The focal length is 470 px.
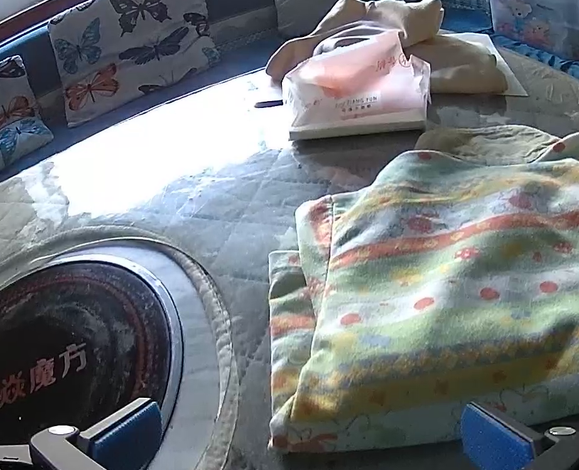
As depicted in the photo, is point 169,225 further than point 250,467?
Yes

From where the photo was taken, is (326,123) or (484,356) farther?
(326,123)

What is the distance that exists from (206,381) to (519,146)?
0.907ft

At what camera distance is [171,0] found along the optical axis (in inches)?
61.80

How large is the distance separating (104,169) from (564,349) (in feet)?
1.416

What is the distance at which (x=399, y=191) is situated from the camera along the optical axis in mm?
268

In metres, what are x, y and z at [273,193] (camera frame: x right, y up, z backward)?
(-0.012, 0.032, -0.354)

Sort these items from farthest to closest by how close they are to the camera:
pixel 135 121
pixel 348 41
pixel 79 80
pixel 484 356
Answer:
pixel 79 80
pixel 135 121
pixel 348 41
pixel 484 356

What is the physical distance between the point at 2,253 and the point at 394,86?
37.7 centimetres

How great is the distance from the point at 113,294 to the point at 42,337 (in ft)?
0.198

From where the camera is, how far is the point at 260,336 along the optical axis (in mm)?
250

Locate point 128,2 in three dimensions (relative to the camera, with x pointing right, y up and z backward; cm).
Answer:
(-59.8, 87.6, -150.8)

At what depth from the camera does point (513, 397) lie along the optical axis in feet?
0.562

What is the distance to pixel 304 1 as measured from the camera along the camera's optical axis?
170.5cm

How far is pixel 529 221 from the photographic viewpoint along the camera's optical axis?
0.231 m

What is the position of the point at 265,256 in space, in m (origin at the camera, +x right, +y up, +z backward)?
(-0.015, -0.014, -0.300)

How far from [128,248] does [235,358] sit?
14.9 cm

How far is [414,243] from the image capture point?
239 mm

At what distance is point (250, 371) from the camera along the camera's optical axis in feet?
0.760

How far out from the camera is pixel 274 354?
22.6 cm

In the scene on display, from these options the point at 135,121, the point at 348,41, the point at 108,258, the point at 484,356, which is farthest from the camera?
the point at 135,121

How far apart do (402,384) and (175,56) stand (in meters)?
1.675
